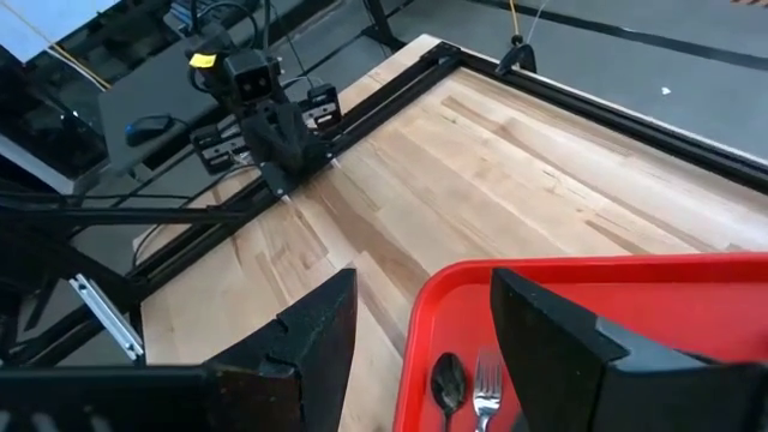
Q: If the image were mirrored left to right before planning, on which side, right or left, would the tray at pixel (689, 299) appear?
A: left
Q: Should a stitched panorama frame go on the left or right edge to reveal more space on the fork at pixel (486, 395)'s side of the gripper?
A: right
